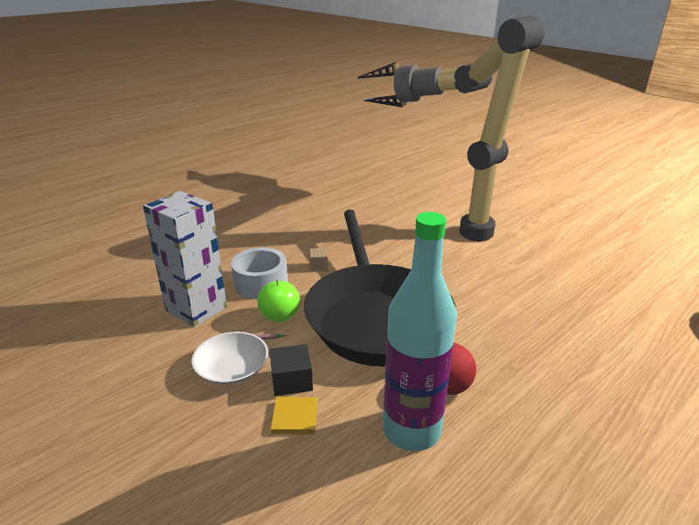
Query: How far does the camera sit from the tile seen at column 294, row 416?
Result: About 70.5cm from the camera.
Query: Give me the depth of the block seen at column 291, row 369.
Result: Estimated at 73.3cm.
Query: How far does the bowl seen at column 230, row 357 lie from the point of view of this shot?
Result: Approximately 80.9cm.
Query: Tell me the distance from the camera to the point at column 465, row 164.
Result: The point at column 465, row 164 sits about 149.9cm away.
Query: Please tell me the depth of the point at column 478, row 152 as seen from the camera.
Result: Approximately 104.1cm.
